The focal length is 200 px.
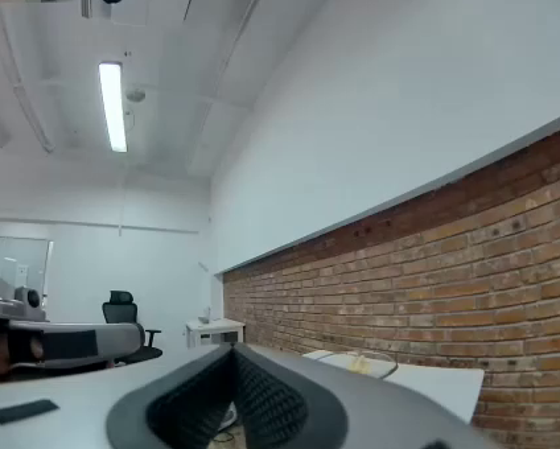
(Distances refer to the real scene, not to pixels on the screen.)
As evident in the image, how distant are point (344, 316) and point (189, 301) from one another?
2418 mm

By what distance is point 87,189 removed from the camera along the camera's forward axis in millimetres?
2256

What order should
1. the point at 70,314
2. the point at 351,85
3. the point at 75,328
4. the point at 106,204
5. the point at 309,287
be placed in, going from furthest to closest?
the point at 106,204 → the point at 70,314 → the point at 309,287 → the point at 351,85 → the point at 75,328

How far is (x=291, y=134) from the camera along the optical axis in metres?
1.548

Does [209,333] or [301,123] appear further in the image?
[209,333]

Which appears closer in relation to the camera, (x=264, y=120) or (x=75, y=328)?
(x=75, y=328)

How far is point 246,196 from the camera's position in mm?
2126

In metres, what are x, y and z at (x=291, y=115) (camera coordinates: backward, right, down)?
(-1.570, 0.116, -0.883)

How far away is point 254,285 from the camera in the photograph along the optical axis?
2.075 m

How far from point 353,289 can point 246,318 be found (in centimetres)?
147.0

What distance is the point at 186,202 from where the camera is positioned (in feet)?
10.295

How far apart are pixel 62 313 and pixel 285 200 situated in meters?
3.304

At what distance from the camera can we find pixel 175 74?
165.0 centimetres

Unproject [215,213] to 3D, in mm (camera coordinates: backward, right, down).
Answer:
(-2998, -985, -187)

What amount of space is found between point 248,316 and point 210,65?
2.710 meters

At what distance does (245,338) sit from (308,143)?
6.835ft

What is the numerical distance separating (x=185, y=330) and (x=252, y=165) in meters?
2.505

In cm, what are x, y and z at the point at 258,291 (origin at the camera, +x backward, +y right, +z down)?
(-199.0, -21.1, 69.0)

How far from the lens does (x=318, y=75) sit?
1.316m

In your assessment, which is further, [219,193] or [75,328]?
[219,193]

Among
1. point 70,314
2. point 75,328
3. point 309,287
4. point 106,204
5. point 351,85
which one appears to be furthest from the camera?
point 106,204

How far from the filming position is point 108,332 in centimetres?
9.7

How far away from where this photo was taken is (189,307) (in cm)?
264.2
